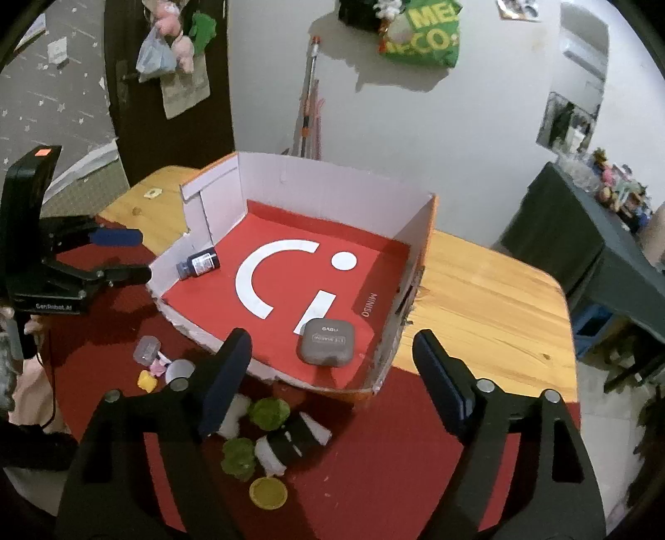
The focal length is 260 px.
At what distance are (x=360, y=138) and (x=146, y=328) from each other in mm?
1264

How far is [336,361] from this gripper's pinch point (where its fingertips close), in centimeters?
9.7

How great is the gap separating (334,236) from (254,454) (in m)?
0.28

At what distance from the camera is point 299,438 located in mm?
165

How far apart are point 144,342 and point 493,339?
0.40 m

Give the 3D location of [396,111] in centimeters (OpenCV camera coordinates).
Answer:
(31.0, -72.5, 103.2)

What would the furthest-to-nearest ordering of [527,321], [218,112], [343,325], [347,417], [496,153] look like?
[218,112], [496,153], [527,321], [343,325], [347,417]

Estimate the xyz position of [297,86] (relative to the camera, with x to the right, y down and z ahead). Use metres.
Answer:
(-0.176, -0.951, 1.119)

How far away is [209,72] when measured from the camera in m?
1.04

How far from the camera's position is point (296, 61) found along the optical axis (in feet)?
3.34

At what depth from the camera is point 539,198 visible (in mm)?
864

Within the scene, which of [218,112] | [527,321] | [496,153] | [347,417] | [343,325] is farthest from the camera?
[218,112]

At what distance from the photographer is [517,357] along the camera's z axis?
23.8 centimetres

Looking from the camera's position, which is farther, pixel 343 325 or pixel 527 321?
pixel 527 321

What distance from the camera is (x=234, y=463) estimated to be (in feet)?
0.47

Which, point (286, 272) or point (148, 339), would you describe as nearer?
point (148, 339)

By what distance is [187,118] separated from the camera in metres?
1.08

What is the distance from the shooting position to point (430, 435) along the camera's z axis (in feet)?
0.60

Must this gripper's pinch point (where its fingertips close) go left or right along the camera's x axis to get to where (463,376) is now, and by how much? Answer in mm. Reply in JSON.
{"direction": "right", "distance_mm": 45}

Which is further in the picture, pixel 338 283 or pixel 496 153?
pixel 496 153

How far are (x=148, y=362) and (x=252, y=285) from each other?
15.4 centimetres

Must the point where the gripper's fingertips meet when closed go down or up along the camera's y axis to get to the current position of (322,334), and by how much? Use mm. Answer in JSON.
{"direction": "down", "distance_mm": 27}

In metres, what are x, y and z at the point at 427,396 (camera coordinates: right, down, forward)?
(0.093, 0.127, 0.210)

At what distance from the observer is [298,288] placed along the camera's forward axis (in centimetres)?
29.8

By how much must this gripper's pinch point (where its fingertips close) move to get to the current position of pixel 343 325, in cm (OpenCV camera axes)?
(1.1, 2.1, 11.0)

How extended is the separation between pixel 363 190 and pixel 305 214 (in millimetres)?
94

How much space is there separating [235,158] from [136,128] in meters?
1.05
